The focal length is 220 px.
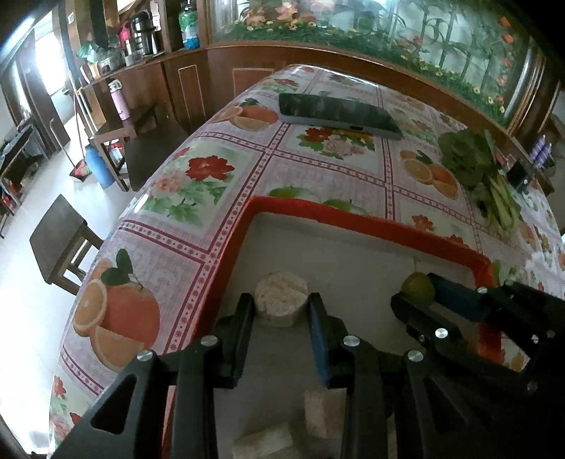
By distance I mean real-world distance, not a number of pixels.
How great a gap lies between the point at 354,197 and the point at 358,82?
1.084 feet

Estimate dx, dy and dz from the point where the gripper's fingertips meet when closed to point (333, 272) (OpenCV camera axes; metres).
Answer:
(0.035, -0.016, 0.005)

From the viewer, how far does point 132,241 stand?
13.2cm

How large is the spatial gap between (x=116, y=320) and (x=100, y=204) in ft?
4.854

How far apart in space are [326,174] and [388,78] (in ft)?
3.191

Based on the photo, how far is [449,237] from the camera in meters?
0.158

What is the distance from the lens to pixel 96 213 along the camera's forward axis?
3.386ft

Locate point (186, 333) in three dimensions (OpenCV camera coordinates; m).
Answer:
(-0.055, 0.053, 0.112)

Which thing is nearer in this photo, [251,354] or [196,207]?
[251,354]

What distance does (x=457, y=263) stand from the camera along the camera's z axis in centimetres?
13.0

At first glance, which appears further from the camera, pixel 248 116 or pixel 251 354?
pixel 248 116

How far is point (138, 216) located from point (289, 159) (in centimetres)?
14.0

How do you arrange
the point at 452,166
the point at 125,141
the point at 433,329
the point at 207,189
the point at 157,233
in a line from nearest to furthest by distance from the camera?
the point at 433,329 < the point at 157,233 < the point at 207,189 < the point at 452,166 < the point at 125,141

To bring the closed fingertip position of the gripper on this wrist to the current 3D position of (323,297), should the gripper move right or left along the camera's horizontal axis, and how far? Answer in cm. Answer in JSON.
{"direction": "right", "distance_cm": 2.7}

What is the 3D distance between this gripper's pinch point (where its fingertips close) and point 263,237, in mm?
42

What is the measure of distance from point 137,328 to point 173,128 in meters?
0.884

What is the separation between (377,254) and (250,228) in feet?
0.292

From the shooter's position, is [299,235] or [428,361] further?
[299,235]

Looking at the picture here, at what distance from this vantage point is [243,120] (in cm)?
21.5

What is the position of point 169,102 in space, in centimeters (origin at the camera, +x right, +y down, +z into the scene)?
(-60.0, -76.9, 89.3)

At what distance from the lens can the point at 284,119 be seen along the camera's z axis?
0.218m

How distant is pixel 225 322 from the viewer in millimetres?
93

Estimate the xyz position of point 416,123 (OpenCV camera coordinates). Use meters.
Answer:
(0.225, -0.197, 0.264)

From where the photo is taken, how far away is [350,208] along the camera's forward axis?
0.545 ft

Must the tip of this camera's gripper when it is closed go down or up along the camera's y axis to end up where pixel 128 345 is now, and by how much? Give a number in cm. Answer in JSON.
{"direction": "down", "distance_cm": 2.9}

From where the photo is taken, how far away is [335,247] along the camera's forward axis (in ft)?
0.472

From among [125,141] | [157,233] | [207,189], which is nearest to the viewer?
[157,233]
